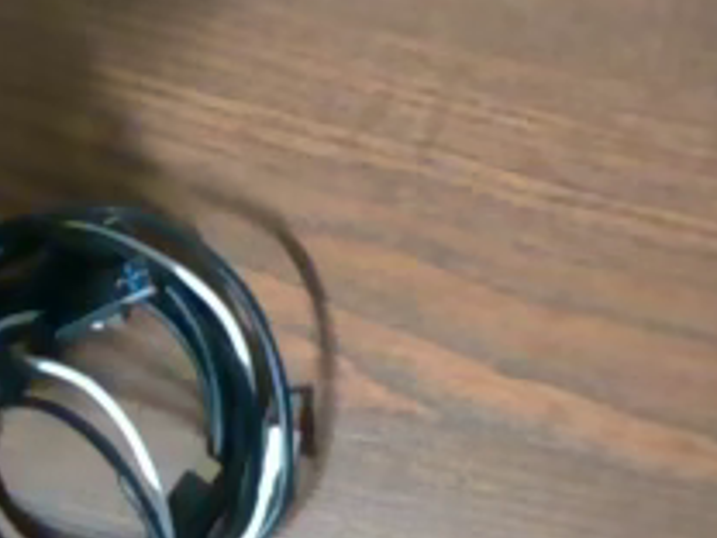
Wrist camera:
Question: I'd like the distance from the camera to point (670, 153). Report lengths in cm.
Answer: 37.8 cm.

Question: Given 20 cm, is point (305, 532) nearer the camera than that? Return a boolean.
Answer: False

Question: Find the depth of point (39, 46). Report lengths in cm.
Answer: 43.3 cm.

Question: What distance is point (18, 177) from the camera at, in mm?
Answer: 422 mm.

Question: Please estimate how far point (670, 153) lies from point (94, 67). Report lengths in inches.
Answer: 8.2 in.

